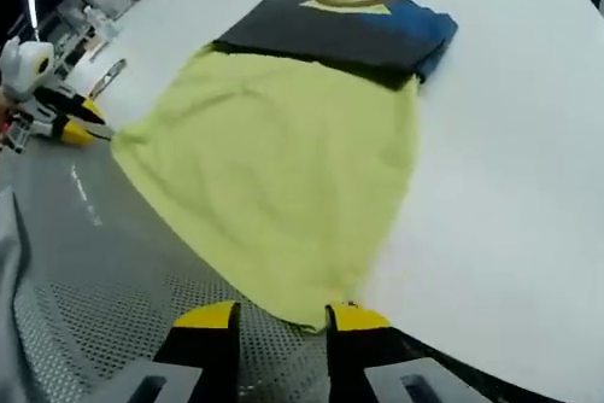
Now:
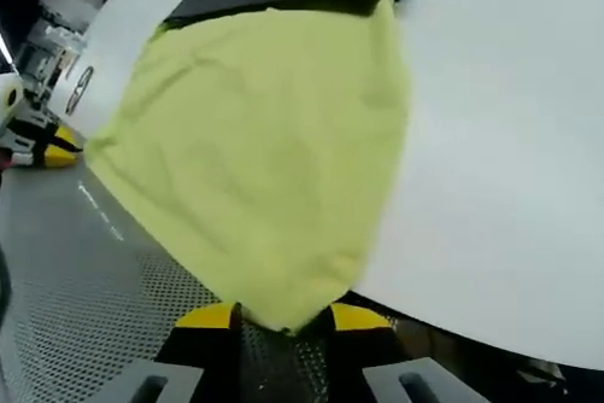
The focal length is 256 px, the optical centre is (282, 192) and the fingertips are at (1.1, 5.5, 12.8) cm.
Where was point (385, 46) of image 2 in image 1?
[405, 120]
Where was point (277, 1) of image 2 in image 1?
[321, 58]
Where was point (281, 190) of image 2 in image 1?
[304, 216]
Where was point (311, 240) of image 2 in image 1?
[326, 259]
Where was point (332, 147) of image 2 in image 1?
[351, 191]
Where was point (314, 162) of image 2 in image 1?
[334, 200]
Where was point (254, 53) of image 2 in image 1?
[296, 101]
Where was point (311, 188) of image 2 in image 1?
[330, 220]
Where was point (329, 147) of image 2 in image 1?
[349, 191]
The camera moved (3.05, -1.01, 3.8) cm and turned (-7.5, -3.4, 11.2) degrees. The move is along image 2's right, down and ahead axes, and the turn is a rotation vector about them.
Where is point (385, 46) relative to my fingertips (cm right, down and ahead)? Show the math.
Same point in image 1: (405, 120)
Lens distortion: too large to triangulate
Depth ~ 13.7 cm
Right of the camera ~ 6.7 cm
Down from the camera ~ -9.6 cm
Offset = (right, down, depth) - fingertips = (6.7, -9.6, 13.7) - (1.1, 5.5, 12.8) = (5.6, -15.1, 0.9) cm
Between the fingers? no
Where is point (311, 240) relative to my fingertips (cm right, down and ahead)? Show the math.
Same point in image 1: (326, 259)
Lens distortion: small
Corrected for the turn = (326, 259) rotated by (7.5, 3.4, -11.2) degrees = (349, 214)
Parallax in x = 349 - 311 = 38 px
Pixels from centre = 349 - 282 = 67 px
Depth = (focal length * move right - pixels from centre * move ahead) / parallax = (256 * 3.05 - 67 * 3.8) / 38 = (780.8 - 254.6) / 38 = 526.2 / 38 = 13.8 cm
Right of the camera = (x - centre x) * depth / focal length = (311 - 282) * 13.8 / 256 = 1.6 cm
Down from the camera = (y - centre y) * depth / focal length = (240 - 192) * 13.8 / 256 = 2.6 cm
Offset = (right, down, depth) - fingertips = (1.6, 2.6, 13.8) - (1.1, 5.5, 12.8) = (0.5, -2.9, 1.0) cm
Between the fingers? no
